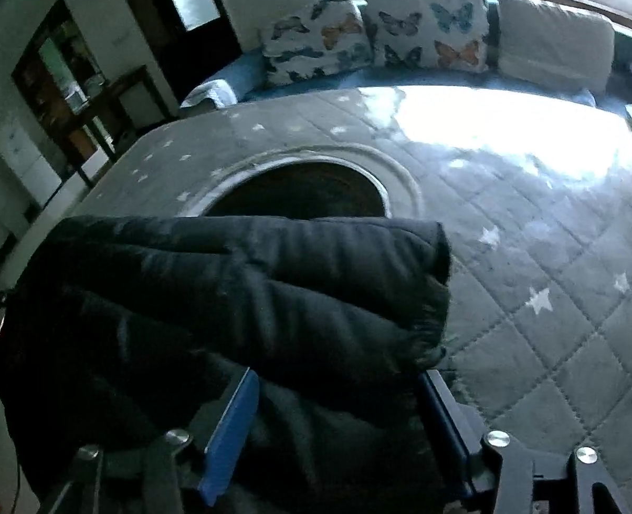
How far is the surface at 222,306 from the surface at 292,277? It comes to 41 mm.
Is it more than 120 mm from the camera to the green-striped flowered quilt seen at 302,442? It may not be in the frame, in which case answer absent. absent
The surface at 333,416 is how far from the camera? It's roughly 142 mm from the lens.
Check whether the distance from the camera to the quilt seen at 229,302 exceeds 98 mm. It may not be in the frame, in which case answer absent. Yep
